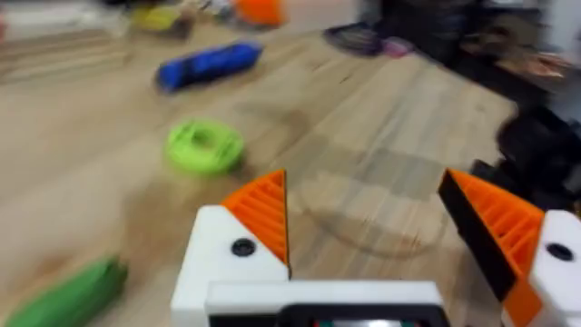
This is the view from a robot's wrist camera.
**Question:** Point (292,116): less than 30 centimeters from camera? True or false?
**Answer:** False

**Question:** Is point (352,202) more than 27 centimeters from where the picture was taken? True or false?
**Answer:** True

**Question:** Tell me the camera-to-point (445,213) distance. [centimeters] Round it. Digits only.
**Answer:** 45

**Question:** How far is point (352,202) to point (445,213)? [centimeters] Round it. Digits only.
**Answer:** 14

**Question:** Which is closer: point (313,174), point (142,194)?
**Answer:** point (142,194)

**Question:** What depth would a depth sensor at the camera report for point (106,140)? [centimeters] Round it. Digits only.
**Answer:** 38

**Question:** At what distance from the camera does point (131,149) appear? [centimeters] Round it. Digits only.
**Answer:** 38

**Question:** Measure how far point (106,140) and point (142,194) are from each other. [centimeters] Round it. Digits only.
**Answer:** 9

